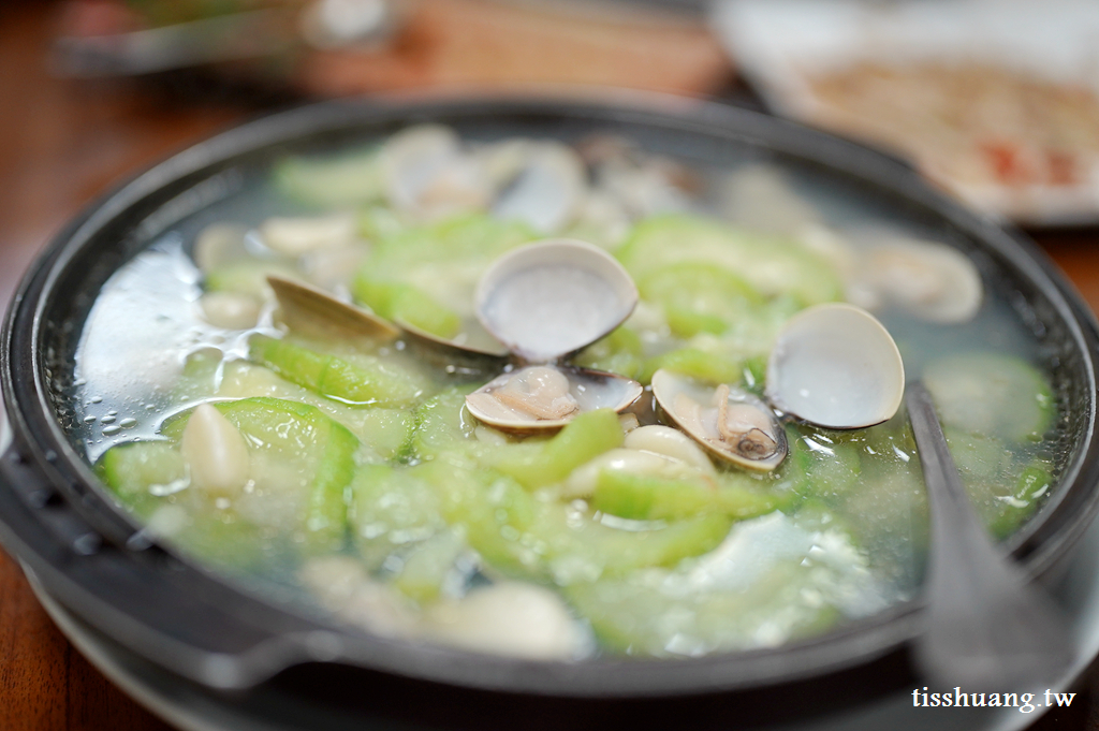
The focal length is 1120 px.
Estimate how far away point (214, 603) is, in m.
0.264
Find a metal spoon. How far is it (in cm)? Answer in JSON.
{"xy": [978, 587], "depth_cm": 27.0}
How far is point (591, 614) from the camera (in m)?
0.289
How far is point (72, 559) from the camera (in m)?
0.269
